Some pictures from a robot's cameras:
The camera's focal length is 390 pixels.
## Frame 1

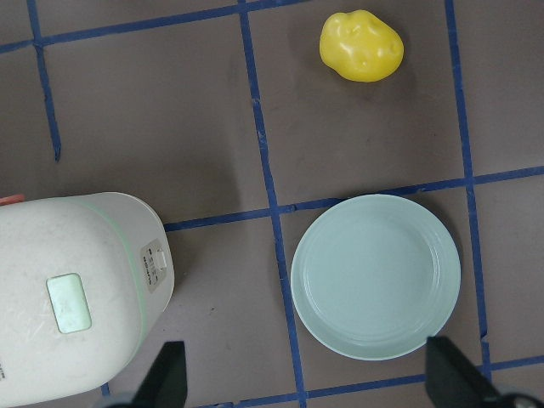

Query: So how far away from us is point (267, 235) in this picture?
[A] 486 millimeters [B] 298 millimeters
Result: A
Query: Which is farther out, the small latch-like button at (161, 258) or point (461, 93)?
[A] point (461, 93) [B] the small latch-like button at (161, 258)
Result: A
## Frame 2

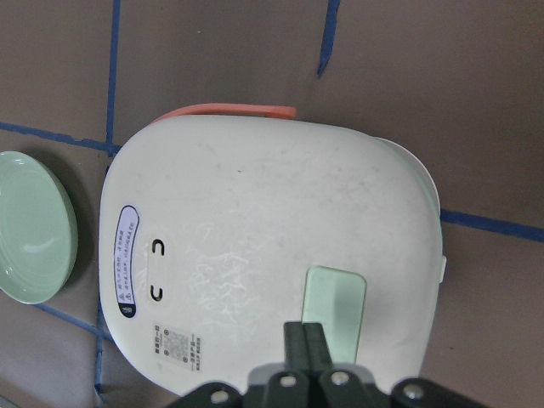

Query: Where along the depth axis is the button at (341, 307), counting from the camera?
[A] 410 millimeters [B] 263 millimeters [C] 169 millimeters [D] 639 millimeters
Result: C
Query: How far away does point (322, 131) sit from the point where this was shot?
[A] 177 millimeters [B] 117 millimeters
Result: A
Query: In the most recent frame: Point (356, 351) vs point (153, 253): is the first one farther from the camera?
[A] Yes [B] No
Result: B
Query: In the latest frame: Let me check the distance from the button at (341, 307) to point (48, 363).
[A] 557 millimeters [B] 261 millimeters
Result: A
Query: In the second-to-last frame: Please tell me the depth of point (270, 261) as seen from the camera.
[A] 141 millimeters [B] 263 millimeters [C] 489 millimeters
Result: C
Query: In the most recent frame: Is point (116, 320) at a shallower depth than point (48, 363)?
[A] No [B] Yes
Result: B
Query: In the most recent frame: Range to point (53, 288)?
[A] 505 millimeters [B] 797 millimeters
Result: A
